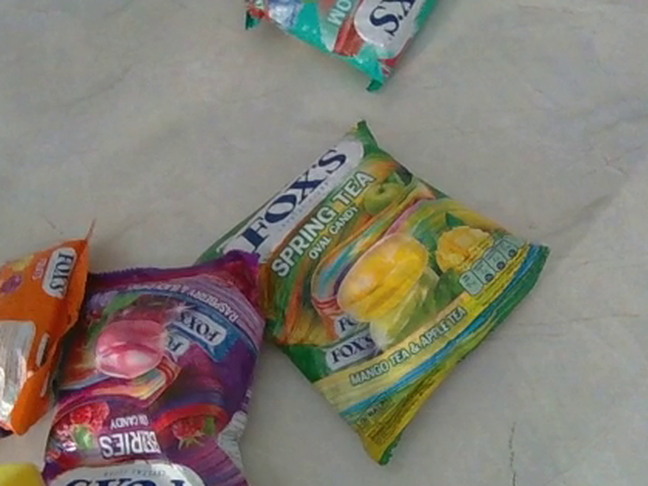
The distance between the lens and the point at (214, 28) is 468 millimetres.
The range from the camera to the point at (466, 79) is 392 millimetres.
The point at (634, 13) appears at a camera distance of 388 millimetres.
